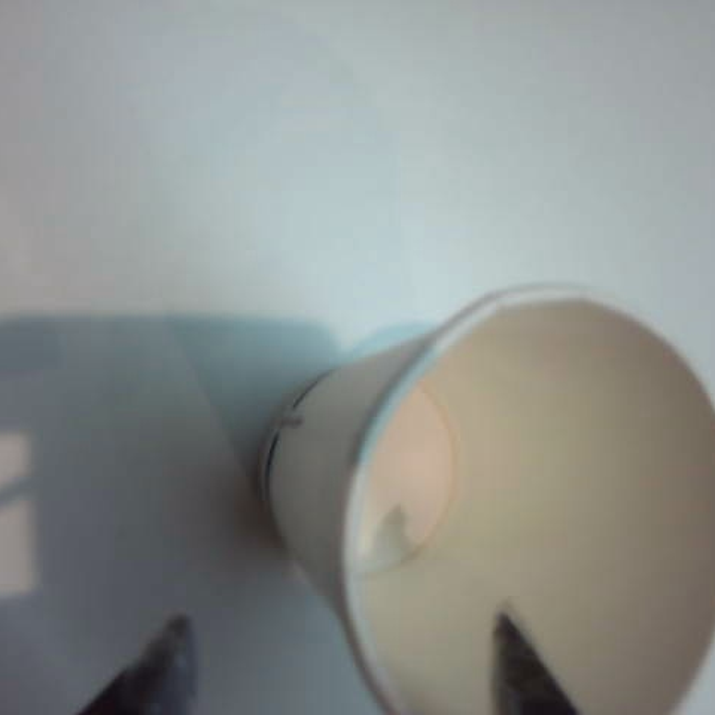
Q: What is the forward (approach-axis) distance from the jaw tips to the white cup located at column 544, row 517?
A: 4.8 centimeters
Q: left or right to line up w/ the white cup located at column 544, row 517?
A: Right
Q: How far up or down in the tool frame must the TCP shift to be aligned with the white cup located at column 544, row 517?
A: 2.8 centimeters down
